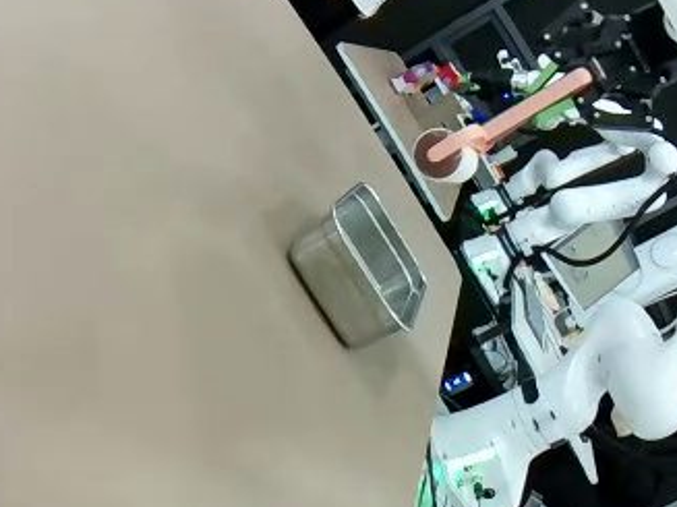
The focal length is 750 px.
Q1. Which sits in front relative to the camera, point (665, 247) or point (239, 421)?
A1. Point (239, 421).

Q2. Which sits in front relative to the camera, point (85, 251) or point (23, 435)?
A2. Point (23, 435).

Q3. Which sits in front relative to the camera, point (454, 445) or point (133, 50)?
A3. Point (133, 50).

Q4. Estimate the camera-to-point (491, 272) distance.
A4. 220.3 cm.

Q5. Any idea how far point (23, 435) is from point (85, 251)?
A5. 13.2 cm.

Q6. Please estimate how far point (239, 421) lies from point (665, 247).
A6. 427.5 cm.

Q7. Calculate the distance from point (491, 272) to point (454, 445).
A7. 113.8 cm.

